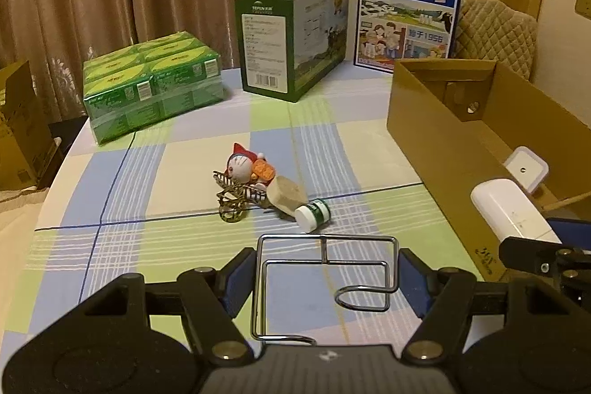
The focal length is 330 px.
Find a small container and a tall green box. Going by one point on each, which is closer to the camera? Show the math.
Small container: pixel (310, 216), depth ≈ 37.3 cm
Tall green box: pixel (290, 24), depth ≈ 52.8 cm
Compare the depths: 37.3 < 52.8
Answer: small container
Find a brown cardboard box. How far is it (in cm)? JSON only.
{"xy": [432, 117], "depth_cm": 40.4}
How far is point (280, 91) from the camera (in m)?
0.621
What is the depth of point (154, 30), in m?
1.264
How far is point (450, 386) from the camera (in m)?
0.048
